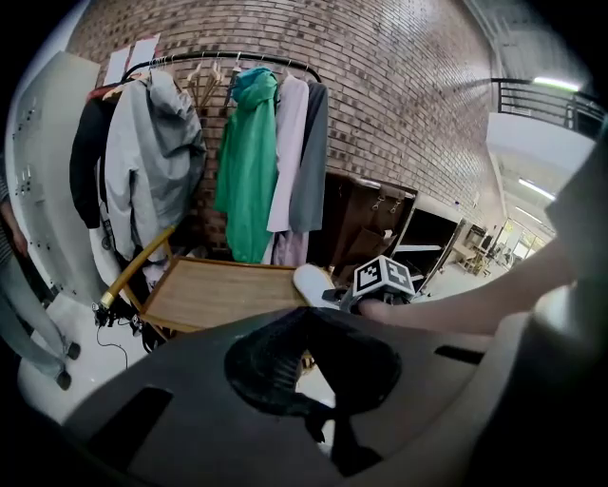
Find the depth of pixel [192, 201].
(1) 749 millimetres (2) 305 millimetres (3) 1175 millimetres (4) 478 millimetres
1
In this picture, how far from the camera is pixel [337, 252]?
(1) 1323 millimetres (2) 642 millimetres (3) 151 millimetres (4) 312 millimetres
2
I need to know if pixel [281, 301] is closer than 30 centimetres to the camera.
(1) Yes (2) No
2
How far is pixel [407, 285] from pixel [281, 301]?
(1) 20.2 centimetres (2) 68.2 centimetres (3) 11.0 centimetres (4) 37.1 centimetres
4
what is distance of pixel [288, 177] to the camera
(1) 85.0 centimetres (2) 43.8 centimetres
2
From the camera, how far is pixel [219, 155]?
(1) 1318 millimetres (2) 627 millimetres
2
